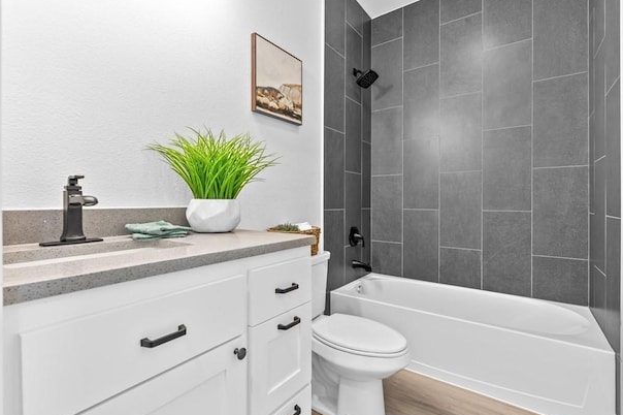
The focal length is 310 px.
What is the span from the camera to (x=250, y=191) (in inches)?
66.4

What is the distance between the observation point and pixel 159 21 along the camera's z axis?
125cm

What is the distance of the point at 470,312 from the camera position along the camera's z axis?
93.1 inches

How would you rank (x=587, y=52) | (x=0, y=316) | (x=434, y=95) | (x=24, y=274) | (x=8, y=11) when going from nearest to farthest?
(x=0, y=316) → (x=24, y=274) → (x=8, y=11) → (x=587, y=52) → (x=434, y=95)

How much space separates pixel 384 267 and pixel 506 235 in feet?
3.27

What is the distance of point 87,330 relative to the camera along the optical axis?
554mm

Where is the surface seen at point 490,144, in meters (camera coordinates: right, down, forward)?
(1.35, -0.48, 2.38)

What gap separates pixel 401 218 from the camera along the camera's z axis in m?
2.78

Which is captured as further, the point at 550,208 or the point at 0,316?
the point at 550,208

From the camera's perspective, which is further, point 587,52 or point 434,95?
point 434,95

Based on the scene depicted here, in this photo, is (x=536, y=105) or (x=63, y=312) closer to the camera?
(x=63, y=312)

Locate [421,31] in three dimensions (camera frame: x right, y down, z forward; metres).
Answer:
(0.94, -1.50, 2.68)

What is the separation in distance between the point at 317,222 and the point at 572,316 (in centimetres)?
169

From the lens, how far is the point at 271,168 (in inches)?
73.0

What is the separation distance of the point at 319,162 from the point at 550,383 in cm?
181

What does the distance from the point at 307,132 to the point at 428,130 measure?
3.69 feet

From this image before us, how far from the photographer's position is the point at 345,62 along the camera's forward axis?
252cm

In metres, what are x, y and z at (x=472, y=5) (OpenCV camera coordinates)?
(1.25, -1.57, 2.44)

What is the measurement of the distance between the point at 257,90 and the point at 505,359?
2.02 m

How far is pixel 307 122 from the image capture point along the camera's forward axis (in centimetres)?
217

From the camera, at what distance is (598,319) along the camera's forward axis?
71.2 inches

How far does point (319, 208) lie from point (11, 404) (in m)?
1.89

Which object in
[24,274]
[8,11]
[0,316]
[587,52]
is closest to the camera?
[0,316]
